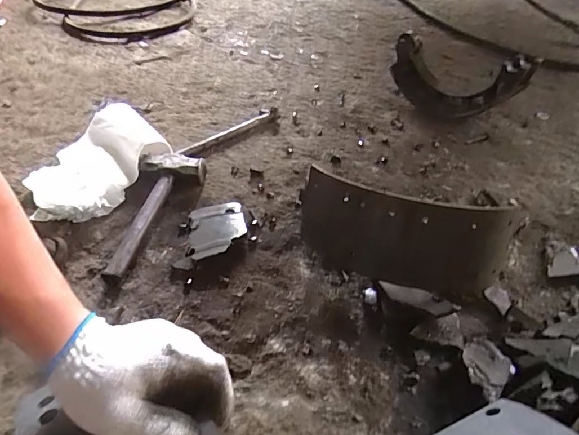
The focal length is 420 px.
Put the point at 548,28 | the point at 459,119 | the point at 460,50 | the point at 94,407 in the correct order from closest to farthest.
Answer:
1. the point at 94,407
2. the point at 459,119
3. the point at 460,50
4. the point at 548,28

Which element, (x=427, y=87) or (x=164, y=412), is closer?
(x=164, y=412)

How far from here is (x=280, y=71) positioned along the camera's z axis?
1296 mm

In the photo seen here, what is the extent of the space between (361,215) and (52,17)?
1599 millimetres

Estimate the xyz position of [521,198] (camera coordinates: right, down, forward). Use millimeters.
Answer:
(462, -38, 846)

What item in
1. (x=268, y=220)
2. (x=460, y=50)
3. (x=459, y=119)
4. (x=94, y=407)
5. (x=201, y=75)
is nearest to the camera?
(x=94, y=407)

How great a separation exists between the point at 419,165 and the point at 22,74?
1.19 m

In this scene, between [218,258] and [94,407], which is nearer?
[94,407]

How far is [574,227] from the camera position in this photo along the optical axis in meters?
0.80

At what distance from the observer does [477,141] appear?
1.01 metres

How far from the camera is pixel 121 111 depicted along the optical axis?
3.153 ft

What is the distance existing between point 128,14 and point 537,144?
61.93 inches

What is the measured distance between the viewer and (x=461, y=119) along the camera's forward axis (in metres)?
1.08

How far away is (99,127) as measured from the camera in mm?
922

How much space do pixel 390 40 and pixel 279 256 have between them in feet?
3.78

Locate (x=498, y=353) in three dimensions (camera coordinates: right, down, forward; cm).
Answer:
(27.9, 18.2, 56.9)

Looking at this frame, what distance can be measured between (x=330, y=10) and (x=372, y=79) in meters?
0.68

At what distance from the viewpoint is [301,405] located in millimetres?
518

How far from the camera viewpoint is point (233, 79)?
1257 mm

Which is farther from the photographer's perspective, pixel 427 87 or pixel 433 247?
pixel 427 87

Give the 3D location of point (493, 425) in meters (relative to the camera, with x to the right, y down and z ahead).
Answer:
(0.191, 0.195, 0.399)

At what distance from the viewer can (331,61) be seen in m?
1.37

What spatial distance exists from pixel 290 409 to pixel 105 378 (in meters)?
0.28
